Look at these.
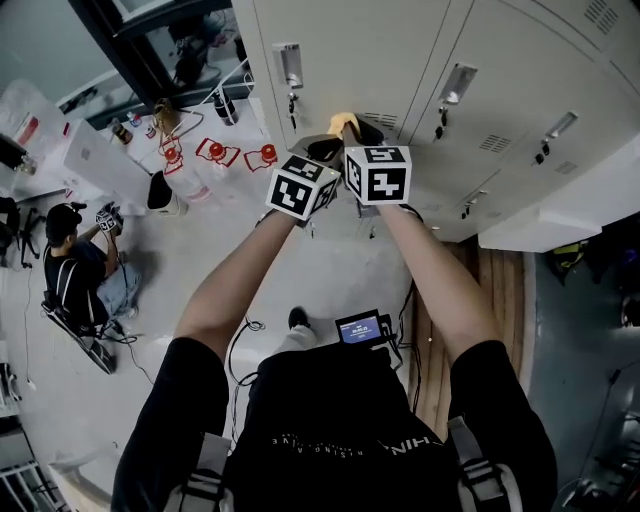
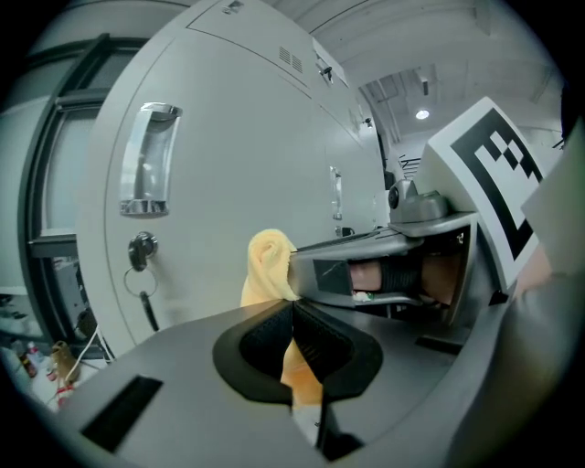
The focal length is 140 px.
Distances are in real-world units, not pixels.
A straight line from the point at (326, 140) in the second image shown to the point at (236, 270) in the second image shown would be 289 mm long.
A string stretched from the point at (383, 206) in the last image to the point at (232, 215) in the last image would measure 698 mm.
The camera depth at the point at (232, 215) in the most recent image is 136 mm.
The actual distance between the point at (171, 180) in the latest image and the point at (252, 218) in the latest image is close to 90 mm.
